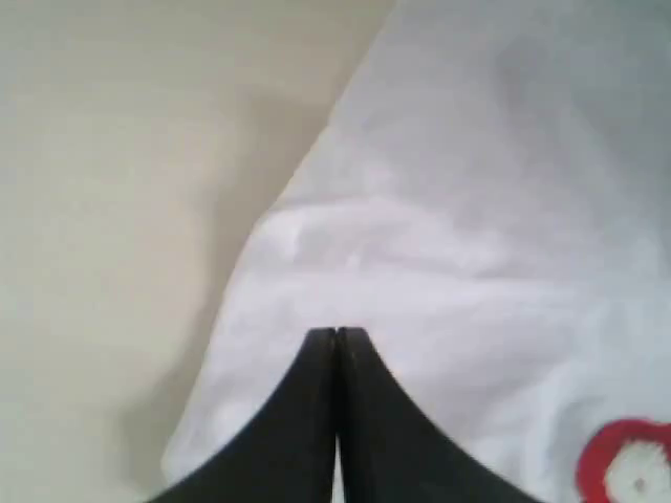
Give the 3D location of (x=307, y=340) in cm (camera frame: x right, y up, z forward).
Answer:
(-0.5, -2.4, 10.8)

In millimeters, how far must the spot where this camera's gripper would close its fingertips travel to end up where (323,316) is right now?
113

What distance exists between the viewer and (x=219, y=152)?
0.226 m

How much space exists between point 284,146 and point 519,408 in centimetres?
15.6

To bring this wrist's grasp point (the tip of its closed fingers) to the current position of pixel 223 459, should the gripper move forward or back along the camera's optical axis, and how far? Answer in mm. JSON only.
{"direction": "back", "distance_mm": 52}

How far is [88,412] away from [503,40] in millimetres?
249

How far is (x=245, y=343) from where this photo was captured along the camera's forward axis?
9.32 inches

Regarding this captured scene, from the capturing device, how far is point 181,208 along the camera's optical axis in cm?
23.0

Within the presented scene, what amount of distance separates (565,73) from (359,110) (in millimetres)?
85

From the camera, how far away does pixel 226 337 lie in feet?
0.777

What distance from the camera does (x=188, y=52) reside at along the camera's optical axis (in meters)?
0.221

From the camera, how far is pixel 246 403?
24.1 cm

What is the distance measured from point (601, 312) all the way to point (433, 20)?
5.64 inches

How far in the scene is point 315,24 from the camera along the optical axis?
0.216 metres

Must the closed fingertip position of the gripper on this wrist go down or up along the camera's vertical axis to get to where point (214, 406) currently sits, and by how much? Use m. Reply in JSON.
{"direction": "down", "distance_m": 0.051}

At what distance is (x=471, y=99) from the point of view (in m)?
0.216

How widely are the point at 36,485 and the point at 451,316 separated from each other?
21.6cm

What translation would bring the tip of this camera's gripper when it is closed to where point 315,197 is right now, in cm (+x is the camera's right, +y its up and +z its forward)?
(-1.0, 4.5, 10.6)

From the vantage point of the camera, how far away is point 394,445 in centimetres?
7.1

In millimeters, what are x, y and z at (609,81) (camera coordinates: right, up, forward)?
(112, 60, 212)

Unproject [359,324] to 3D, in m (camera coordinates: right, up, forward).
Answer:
(0.012, -0.043, 0.232)

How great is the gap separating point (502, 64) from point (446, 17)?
3.0 centimetres
